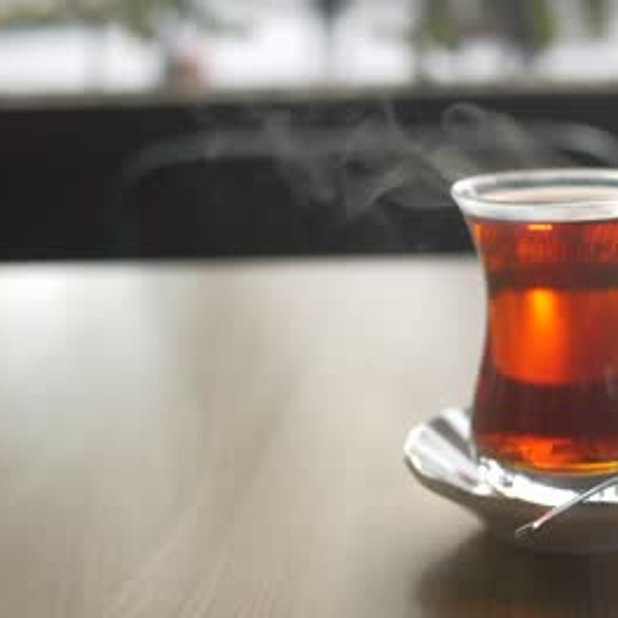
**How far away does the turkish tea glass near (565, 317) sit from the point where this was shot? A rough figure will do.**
about 25 in

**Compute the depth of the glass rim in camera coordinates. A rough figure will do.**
about 24 in

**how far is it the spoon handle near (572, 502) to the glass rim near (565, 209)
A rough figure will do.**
about 3 in

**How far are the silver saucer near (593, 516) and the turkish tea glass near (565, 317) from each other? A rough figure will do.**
about 3 in

